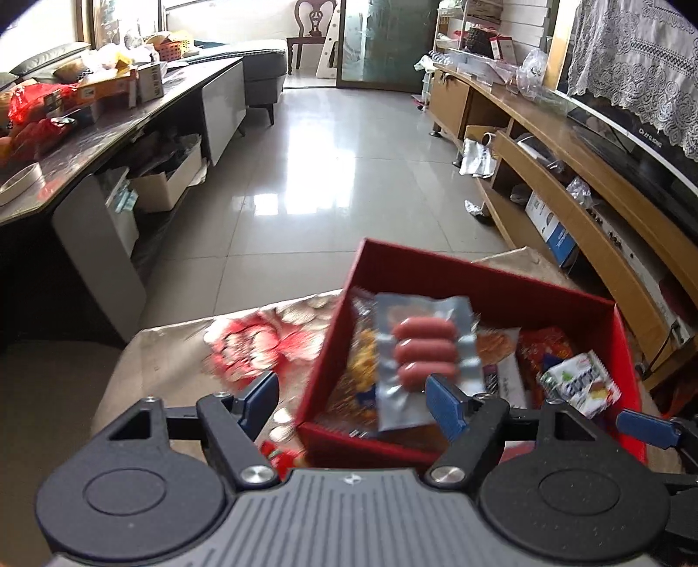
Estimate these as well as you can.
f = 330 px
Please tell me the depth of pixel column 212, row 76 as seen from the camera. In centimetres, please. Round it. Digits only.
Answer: 74
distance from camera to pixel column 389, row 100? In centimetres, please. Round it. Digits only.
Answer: 189
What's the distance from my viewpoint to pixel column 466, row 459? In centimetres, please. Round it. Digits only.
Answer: 7
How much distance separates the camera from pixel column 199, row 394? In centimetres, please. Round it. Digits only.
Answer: 25
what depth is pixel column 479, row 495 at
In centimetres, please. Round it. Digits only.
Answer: 5
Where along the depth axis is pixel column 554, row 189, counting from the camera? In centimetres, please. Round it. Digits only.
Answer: 53
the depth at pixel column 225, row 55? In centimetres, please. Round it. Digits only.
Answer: 106
